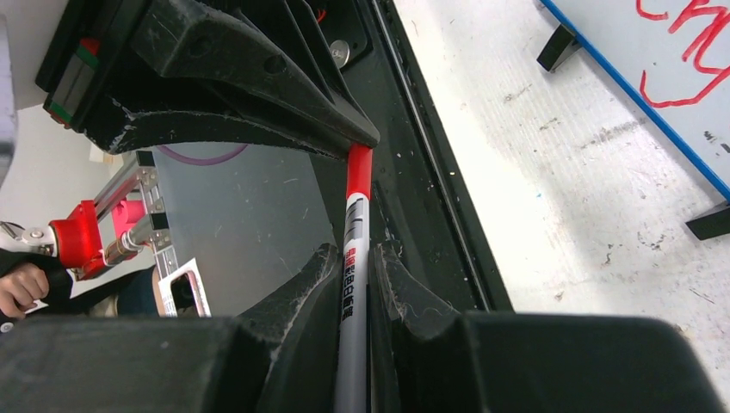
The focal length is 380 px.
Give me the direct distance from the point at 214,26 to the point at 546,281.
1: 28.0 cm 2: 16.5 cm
1
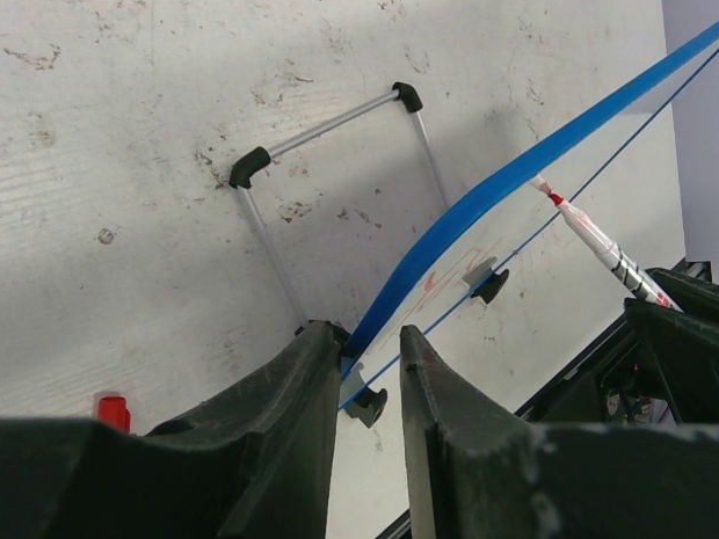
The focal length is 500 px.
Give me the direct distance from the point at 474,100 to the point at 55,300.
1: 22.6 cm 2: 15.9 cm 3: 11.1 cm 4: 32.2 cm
4
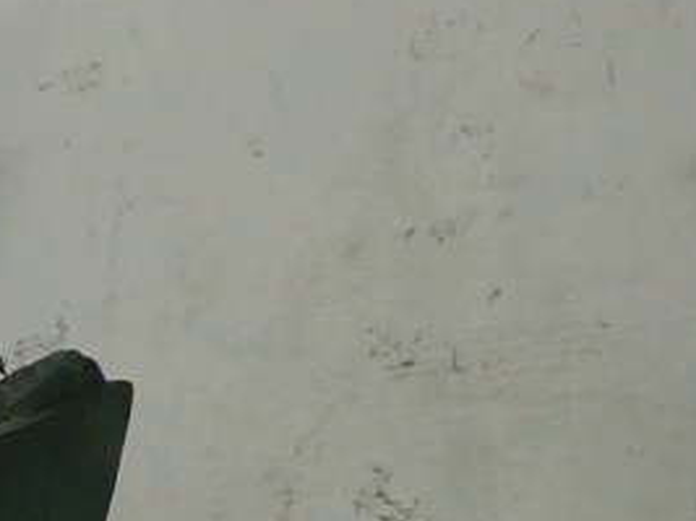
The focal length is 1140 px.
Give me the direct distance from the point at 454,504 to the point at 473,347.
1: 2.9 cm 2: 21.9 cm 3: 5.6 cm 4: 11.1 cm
3
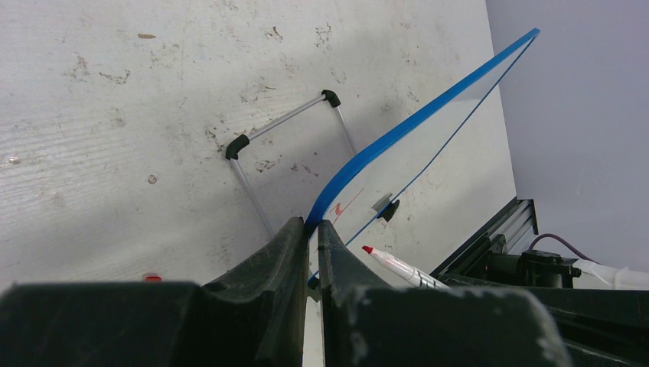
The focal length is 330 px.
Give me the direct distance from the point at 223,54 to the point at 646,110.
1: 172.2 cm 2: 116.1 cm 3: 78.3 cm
3
